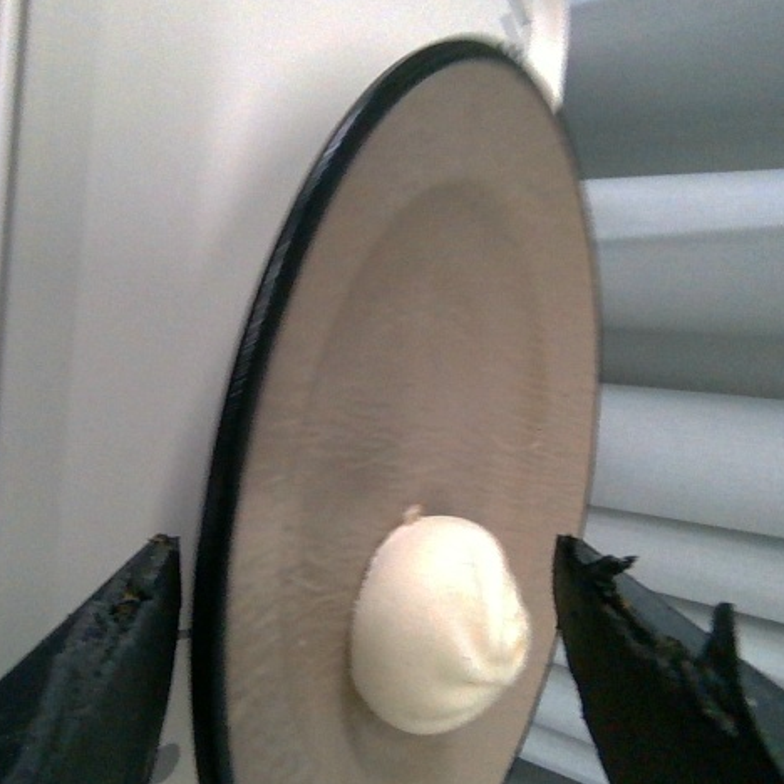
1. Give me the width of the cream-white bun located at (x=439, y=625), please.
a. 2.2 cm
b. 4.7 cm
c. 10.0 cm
b. 4.7 cm
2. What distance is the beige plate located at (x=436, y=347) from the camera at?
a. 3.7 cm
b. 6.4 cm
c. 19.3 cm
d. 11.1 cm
c. 19.3 cm
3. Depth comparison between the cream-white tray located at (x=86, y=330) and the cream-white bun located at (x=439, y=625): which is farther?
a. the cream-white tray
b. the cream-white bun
b. the cream-white bun
